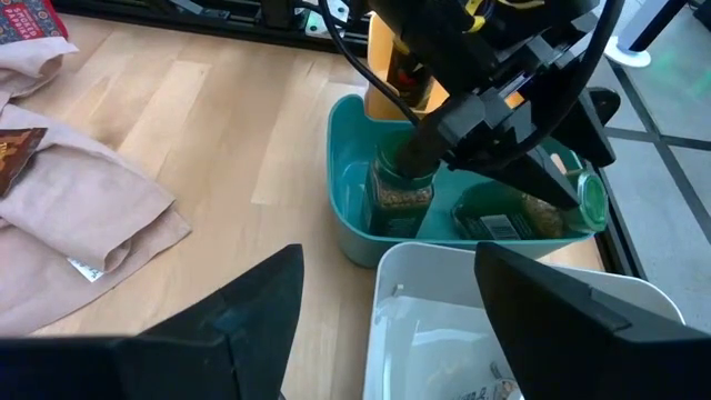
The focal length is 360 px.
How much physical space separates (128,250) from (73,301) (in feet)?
0.16

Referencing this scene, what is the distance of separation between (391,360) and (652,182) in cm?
186.4

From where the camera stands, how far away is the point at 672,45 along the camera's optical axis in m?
2.35

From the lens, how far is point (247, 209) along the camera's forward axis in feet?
1.09

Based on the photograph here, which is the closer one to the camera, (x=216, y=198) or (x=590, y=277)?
(x=590, y=277)

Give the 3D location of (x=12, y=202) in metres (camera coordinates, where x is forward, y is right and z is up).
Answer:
(0.289, -0.278, -0.004)

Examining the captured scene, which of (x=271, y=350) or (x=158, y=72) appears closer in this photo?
(x=271, y=350)

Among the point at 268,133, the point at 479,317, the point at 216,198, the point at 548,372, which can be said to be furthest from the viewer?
the point at 268,133

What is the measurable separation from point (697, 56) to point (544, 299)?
3.25 m

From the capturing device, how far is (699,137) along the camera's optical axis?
71.34 inches

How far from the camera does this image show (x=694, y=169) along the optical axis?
1.66 meters

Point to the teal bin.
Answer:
(350,217)

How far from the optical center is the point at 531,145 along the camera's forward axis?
0.19 meters

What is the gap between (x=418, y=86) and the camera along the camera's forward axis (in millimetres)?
354

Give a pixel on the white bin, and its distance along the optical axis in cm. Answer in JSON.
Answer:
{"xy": [442, 333], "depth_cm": 28.2}

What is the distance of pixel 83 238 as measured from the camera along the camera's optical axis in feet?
0.89

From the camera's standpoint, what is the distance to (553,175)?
8.46 inches

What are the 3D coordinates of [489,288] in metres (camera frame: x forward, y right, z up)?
(0.096, 0.036, -0.024)

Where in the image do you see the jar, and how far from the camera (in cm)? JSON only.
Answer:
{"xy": [401, 190], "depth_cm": 24.2}

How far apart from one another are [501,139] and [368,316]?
0.17 metres
